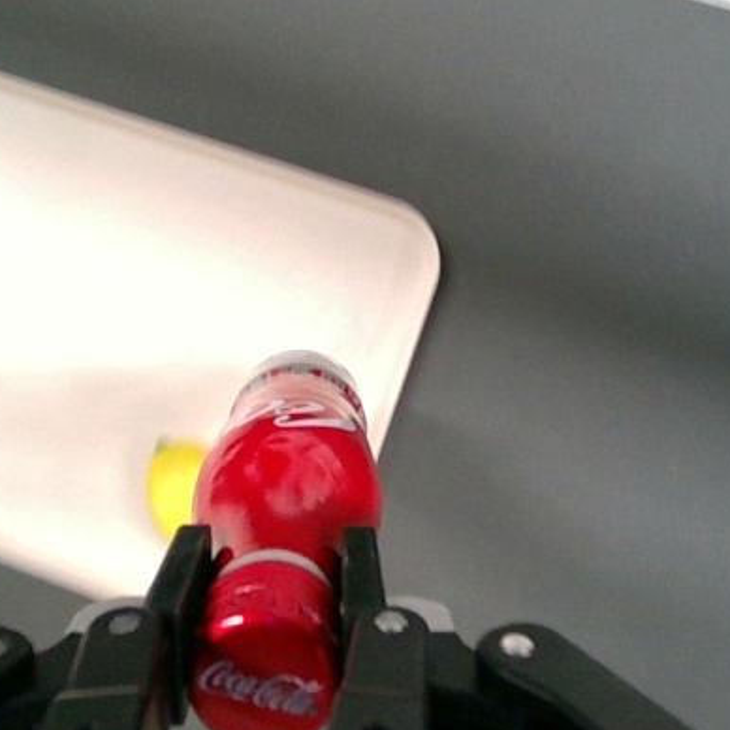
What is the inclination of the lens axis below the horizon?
88 degrees.
